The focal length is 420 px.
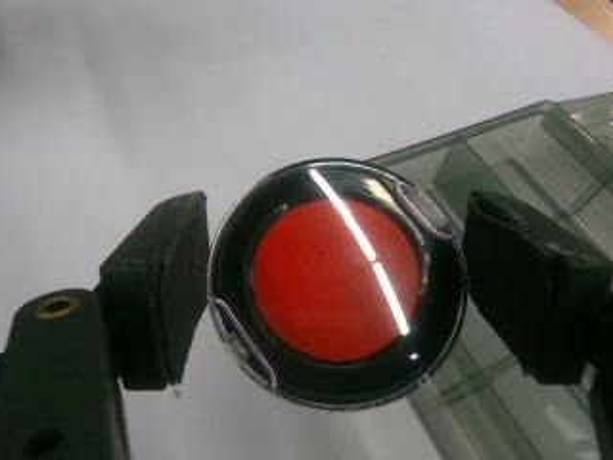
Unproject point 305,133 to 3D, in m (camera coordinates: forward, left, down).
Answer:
(0.251, 0.001, -0.058)

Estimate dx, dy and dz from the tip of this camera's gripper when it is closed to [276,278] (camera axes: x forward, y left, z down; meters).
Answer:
(-0.024, 0.015, 0.004)

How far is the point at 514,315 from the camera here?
81 mm

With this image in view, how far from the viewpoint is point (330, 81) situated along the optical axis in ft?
0.916

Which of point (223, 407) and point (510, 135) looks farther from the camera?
point (510, 135)

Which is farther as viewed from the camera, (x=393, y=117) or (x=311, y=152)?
(x=393, y=117)

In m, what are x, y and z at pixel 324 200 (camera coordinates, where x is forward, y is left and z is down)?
(0.094, -0.004, -0.007)

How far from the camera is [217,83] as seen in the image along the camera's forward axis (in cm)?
26.9

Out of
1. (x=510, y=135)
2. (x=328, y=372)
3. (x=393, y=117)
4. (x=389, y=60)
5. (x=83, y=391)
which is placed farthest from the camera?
(x=389, y=60)

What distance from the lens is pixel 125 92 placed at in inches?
10.16

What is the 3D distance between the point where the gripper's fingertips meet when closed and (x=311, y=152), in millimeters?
139

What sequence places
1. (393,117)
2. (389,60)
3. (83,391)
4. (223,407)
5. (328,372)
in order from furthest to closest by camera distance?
1. (389,60)
2. (393,117)
3. (223,407)
4. (328,372)
5. (83,391)

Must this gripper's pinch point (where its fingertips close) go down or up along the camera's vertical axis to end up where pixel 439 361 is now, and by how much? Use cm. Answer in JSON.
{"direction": "down", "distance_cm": 1.9}

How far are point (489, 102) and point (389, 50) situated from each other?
8.1 centimetres

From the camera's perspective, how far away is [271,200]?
93 mm

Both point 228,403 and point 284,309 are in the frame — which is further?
point 228,403

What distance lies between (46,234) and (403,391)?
0.621 ft

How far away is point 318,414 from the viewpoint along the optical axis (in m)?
0.165

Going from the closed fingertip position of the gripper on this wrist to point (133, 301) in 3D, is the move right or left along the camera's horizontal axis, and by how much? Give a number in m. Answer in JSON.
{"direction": "left", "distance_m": 0.037}

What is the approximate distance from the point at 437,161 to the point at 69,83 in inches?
8.95

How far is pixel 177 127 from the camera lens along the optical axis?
24.5cm

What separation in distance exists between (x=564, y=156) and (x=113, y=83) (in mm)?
268

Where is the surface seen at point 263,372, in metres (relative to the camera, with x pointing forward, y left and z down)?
(0.083, 0.009, 0.028)

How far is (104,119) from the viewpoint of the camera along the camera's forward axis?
0.244 metres

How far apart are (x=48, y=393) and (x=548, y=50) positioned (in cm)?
38.1

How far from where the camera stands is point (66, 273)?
19.0 cm

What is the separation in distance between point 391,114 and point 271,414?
0.630ft
